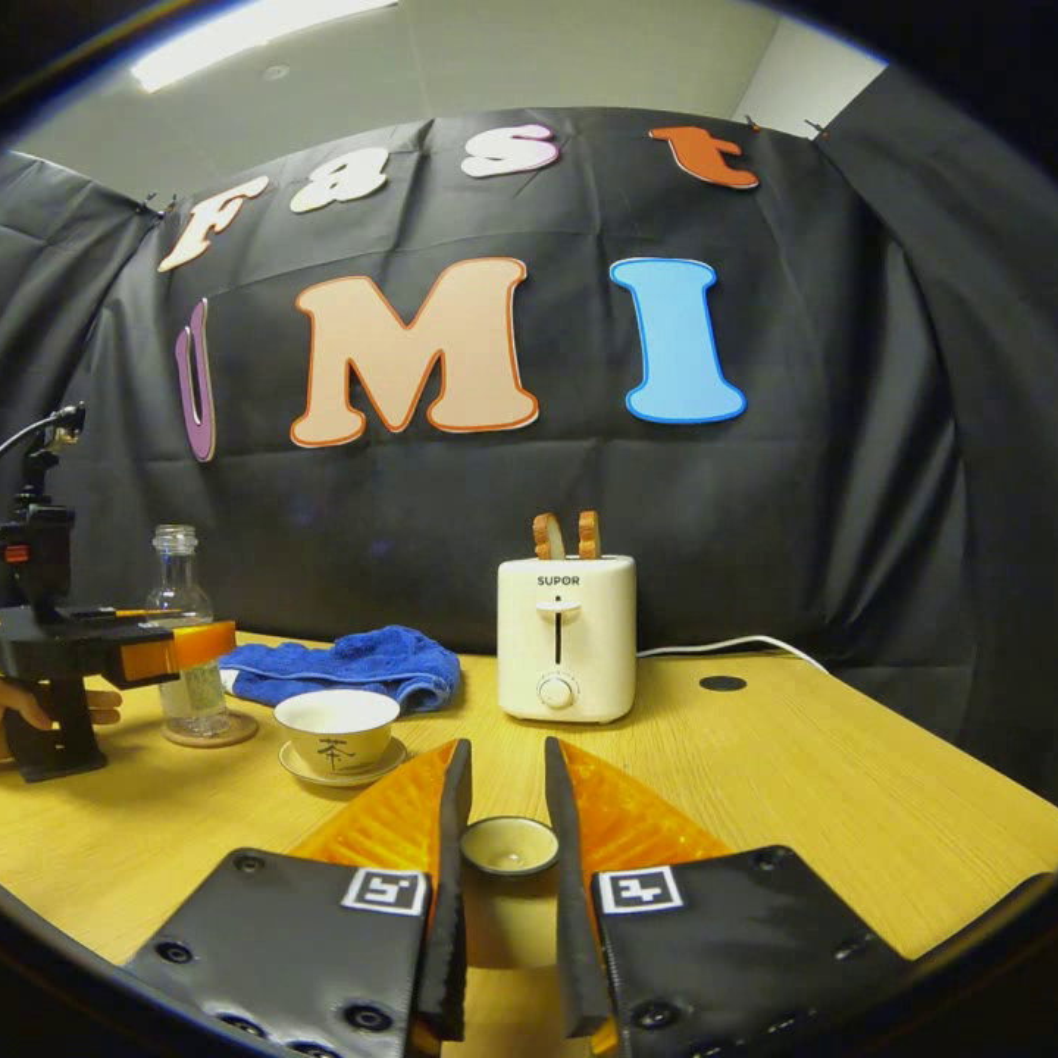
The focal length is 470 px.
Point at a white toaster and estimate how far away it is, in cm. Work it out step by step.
Position in the image: (567, 597)
Edges: (497, 639), (635, 639)
Apparent span = 635 - 497 = 138 px
Actual span ≈ 12.6 cm
Depth = focal length × actual span / apparent span = 470 × 12.6 / 138 = 42.9 cm
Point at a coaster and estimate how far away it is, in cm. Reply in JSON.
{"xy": [241, 729], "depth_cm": 34.2}
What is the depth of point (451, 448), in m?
0.634
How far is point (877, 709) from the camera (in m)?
0.333
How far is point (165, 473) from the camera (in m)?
0.730
